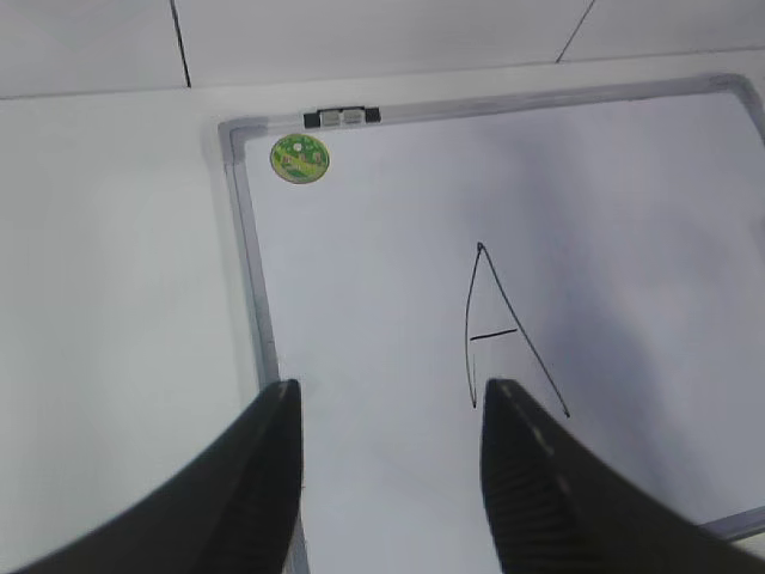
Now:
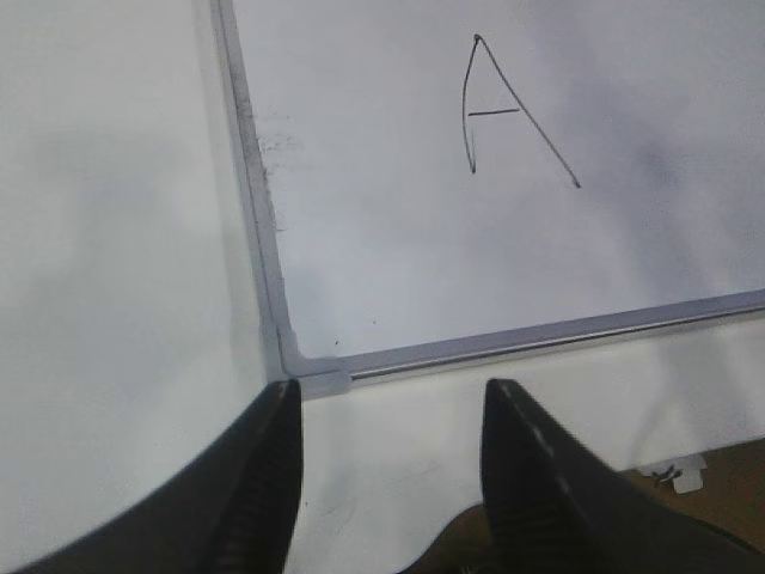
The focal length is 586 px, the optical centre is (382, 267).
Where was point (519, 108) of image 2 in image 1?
[517, 327]
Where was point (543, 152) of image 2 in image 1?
[537, 378]
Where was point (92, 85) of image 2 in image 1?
[129, 334]
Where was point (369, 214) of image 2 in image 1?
[382, 461]
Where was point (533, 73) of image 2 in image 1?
[530, 287]
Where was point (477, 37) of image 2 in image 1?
[480, 246]
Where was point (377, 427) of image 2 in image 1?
out of view
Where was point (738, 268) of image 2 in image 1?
[706, 497]
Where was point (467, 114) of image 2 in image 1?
[470, 338]
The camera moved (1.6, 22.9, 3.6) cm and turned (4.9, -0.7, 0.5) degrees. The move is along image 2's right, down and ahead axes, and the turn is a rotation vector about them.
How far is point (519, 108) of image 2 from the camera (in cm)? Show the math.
Match in image 1: (517, 327)
Lens distortion: small
With the camera's turn undone = (517, 327) rotated by (-4.9, 0.7, -0.5) degrees = (527, 377)
Parallax in y = 377 - 108 = 269 px
Pixels from centre = 377 - 267 = 110 px
Depth = (focal length · move down - pixels from centre · move ahead) / parallax = (586 · 22.9 - 110 · 3.6) / 269 = (13419.4 - 396) / 269 = 13023.4 / 269 = 48.4 cm
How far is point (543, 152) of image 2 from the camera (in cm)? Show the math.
Match in image 1: (537, 378)
Lens distortion: small
With the camera's turn undone = (537, 378) rotated by (-4.9, 0.7, -0.5) degrees = (549, 430)
Parallax in y = 430 - 152 = 278 px
Pixels from centre = 430 - 267 = 163 px
Depth = (focal length · move down - pixels from centre · move ahead) / parallax = (586 · 22.9 - 163 · 3.6) / 278 = (13419.4 - 586.8) / 278 = 12832.6 / 278 = 46.2 cm
